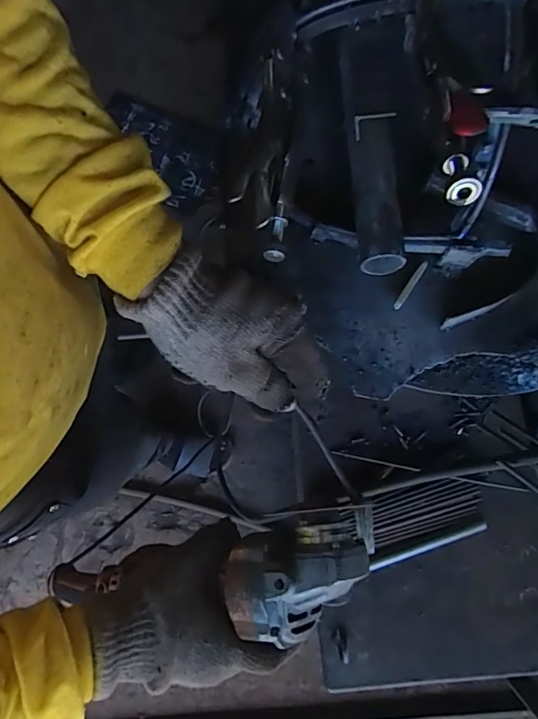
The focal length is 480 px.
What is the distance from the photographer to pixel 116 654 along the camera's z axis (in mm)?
318

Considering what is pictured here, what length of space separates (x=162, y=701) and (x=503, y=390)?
1086mm

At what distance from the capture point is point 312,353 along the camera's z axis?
0.980 ft

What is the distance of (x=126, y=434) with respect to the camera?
1.733 feet

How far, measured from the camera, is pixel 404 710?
102.4 cm

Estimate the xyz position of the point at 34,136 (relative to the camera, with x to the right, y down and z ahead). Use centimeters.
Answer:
(-11.9, -11.3, 24.1)

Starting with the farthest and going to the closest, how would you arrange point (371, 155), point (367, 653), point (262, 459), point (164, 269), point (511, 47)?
point (262, 459), point (367, 653), point (371, 155), point (511, 47), point (164, 269)

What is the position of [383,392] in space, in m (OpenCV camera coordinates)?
(0.086, 0.025, 0.356)

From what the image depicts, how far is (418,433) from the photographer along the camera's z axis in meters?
0.672

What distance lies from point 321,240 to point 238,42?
53.91 inches

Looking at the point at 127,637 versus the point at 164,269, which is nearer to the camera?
the point at 164,269

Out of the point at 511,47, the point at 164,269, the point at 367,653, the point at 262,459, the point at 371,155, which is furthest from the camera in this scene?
the point at 262,459

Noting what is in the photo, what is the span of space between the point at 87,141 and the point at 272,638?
0.327 m

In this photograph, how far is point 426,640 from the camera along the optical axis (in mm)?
604

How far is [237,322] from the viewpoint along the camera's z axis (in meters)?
0.274

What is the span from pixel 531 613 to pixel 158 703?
0.861 metres

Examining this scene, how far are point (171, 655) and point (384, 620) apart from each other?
37.8 cm

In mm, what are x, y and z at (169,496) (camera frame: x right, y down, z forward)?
(-236, 326, 1134)

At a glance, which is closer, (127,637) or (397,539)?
(127,637)

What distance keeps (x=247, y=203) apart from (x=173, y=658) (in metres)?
0.340

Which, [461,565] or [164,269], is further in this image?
[461,565]

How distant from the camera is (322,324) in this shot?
373 mm

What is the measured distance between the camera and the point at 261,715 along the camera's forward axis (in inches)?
40.64
